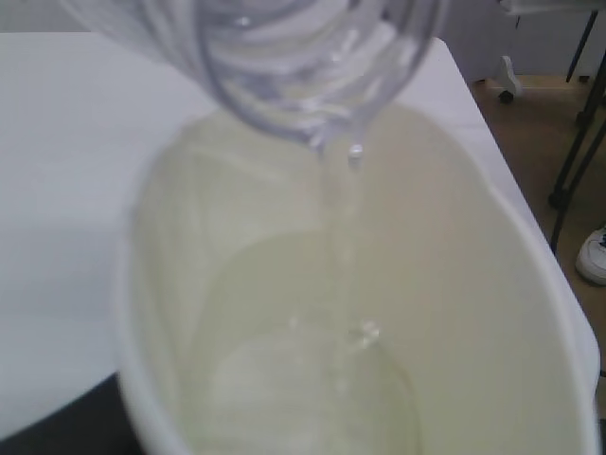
> Of pixel (x=528, y=38) and pixel (x=1, y=89), is the latter farther from the camera? Yes or no?
No.
> Which of these is closer to the viewer: pixel (x=597, y=51) or pixel (x=107, y=137)?
Pixel (x=107, y=137).
> Nearer to camera: pixel (x=64, y=254), or pixel (x=84, y=43)?
Pixel (x=64, y=254).
> How much distance lies between pixel (x=107, y=137) and pixel (x=447, y=73), point to point? Round it. Write numbers in words.
Thirty centimetres.
> Find the distance between pixel (x=447, y=73) and the camera. Round it. Write numbers in words.
Forty-three centimetres.
